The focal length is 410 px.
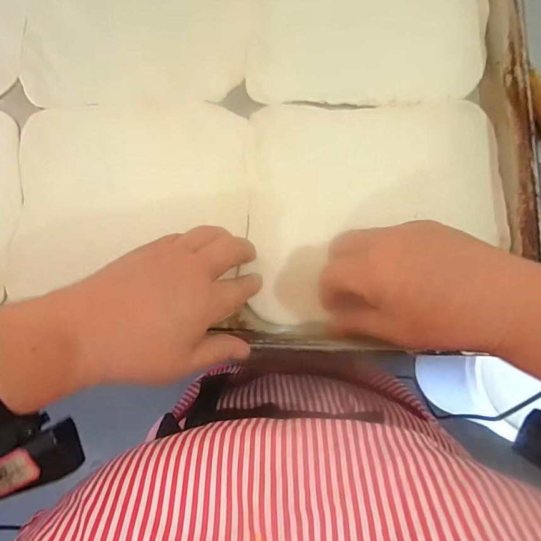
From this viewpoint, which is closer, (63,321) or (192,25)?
(63,321)

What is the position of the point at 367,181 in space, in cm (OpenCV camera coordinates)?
(7.2, -6.8, 33.9)

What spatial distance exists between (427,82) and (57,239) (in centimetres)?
32.4

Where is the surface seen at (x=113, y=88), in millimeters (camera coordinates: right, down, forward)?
(-136, -155, 343)

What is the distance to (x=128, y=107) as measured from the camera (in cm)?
34.1

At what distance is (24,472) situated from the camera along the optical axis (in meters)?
0.204

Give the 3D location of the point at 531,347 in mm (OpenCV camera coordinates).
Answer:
(128, 40, 227)

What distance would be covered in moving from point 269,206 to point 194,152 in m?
0.077

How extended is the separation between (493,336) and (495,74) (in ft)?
0.779

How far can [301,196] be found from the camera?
0.335 meters

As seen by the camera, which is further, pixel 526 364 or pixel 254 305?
pixel 254 305

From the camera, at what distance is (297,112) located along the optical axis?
0.350 metres

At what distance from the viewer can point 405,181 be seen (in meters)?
0.341

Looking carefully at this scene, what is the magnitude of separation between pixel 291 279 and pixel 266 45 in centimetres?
19.9

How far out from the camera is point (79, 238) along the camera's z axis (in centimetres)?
32.1

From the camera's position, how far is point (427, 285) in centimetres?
23.9

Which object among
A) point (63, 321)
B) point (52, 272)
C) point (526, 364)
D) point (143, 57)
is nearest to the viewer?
point (63, 321)

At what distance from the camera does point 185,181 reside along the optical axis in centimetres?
33.4

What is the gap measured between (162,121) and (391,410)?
1.018 ft

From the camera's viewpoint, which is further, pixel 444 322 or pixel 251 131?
pixel 251 131

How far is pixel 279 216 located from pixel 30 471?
0.791ft

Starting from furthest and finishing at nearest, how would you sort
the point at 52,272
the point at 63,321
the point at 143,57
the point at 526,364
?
the point at 143,57, the point at 52,272, the point at 526,364, the point at 63,321

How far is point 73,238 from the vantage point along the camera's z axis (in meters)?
0.320
